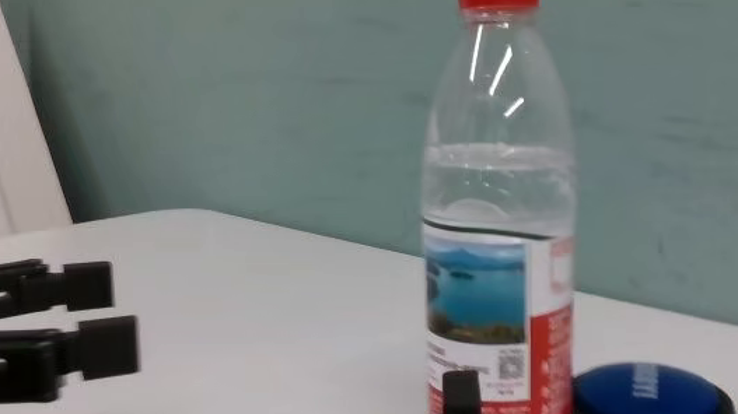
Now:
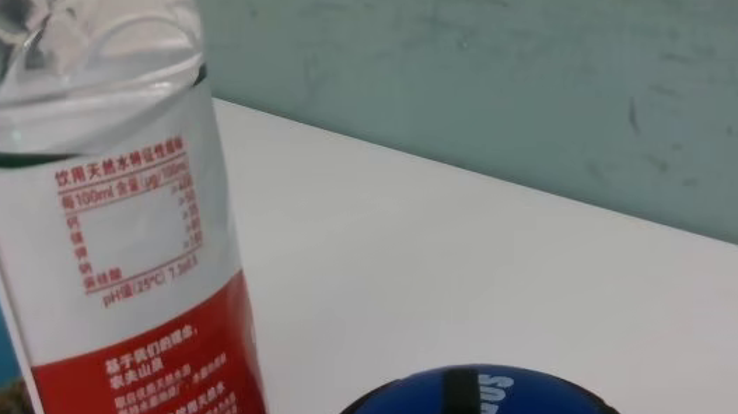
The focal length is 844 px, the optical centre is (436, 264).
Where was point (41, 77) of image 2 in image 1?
[550, 209]
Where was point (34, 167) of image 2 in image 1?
[546, 240]
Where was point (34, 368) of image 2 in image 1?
[531, 316]
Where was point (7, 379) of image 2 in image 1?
[520, 321]
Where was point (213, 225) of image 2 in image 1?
[571, 270]
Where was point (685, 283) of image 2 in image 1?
[704, 344]
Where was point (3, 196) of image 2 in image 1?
[535, 250]
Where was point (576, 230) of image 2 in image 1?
[625, 317]
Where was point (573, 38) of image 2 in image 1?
[617, 197]
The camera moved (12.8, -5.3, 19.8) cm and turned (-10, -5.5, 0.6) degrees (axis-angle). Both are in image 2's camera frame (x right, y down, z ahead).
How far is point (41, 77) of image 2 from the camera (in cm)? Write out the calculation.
In image 1: (550, 209)
Lens distortion: small
Corrected for the turn = (550, 209) rotated by (10, 5.5, -0.6) degrees = (637, 54)
Shift in x = 637 − 41 = 596 px
Pixels from centre = 637 − 436 = 201 px
Depth = (focal length × move right − pixels from centre × move ahead) / shift = (844 × 12.8 − 201 × 19.8) / 596 = (10803.2 − 3979.8) / 596 = 6823.4 / 596 = 11.4 cm
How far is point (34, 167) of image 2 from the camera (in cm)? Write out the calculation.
In image 1: (546, 240)
Lens distortion: small
Corrected for the turn = (546, 240) rotated by (10, 5.5, -0.6) degrees = (632, 87)
Shift in x = 632 − 34 = 598 px
Pixels from centre = 632 − 436 = 196 px
Depth = (focal length × move right − pixels from centre × move ahead) / shift = (844 × 12.8 − 196 × 19.8) / 598 = (10803.2 − 3880.8) / 598 = 6922.4 / 598 = 11.6 cm
